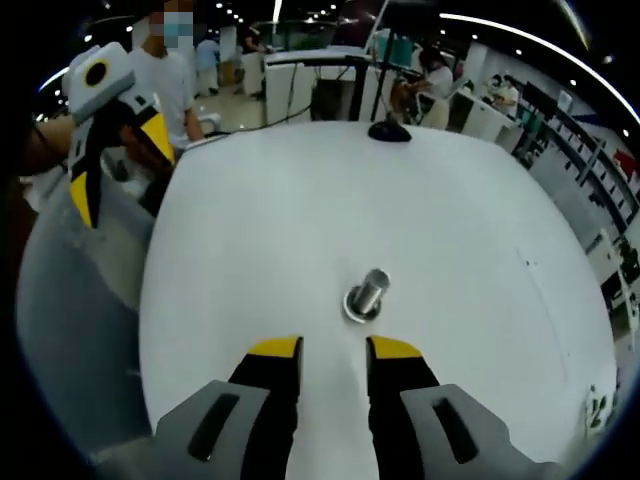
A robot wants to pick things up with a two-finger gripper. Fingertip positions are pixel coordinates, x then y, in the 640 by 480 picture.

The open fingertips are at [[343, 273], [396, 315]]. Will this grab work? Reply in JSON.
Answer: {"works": true}

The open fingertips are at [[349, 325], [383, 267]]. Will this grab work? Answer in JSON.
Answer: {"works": true}

